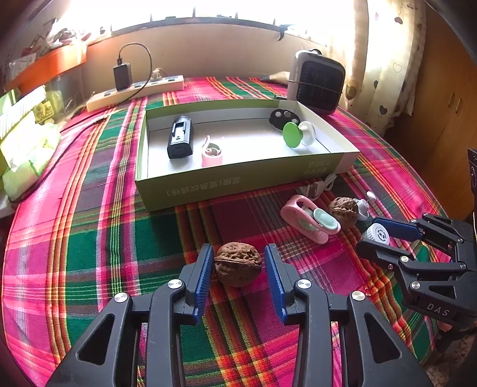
- width (the walnut located at x=237, y=265) (centimetres): 2.8
- lens-to-power strip located at x=169, y=84 distance (centimetres): 33.5
- real distance the power strip located at x=169, y=84 to the green box located at x=249, y=143 (centimetres): 28.5
